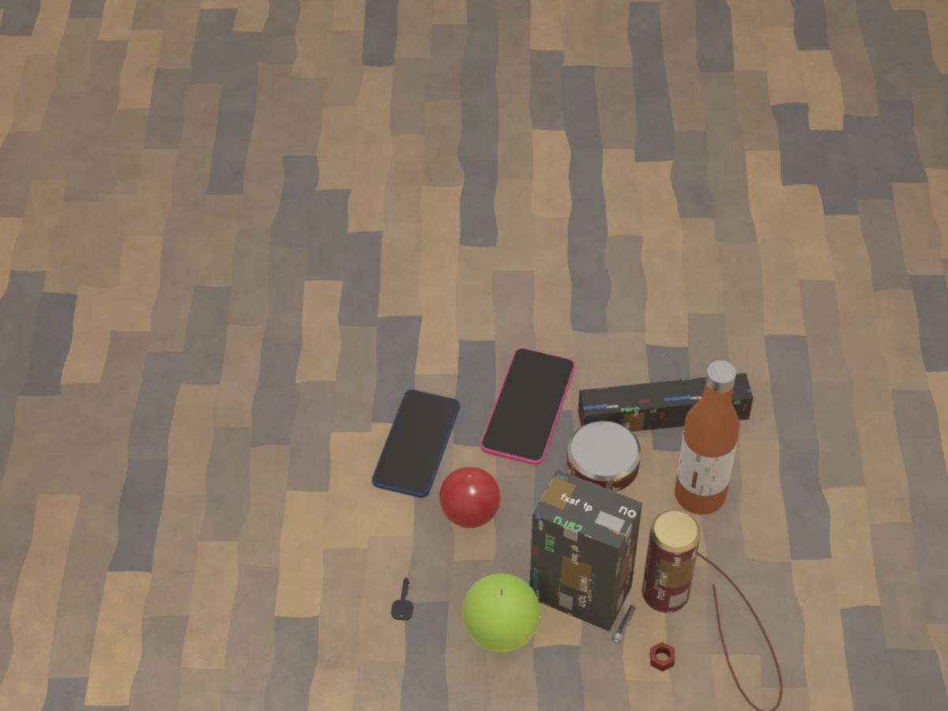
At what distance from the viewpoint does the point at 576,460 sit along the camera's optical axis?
6.576ft

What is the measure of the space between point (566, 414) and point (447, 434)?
0.481 feet

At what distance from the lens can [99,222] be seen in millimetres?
2286

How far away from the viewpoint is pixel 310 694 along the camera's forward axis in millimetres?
1861

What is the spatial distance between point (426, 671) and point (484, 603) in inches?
4.15

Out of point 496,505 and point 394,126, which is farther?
point 394,126

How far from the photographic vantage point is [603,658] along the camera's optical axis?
188.6cm

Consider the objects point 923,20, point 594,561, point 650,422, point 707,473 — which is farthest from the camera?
point 923,20

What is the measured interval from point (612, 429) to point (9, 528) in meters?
0.70

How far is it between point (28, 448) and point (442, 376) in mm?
500

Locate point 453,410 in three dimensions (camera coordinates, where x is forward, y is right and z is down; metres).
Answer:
(2.083, -0.025, 0.066)

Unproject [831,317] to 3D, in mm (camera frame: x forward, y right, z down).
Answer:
(2180, 448, -48)

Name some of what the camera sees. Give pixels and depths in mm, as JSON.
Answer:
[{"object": "key", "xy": [403, 604], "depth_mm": 1924}, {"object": "bolt", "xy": [623, 625], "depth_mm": 1900}]

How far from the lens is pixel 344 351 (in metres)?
2.15

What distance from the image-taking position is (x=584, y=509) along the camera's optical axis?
1.80 metres

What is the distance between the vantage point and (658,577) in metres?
1.87

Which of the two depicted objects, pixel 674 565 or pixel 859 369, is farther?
pixel 859 369

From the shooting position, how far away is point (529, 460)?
6.688ft
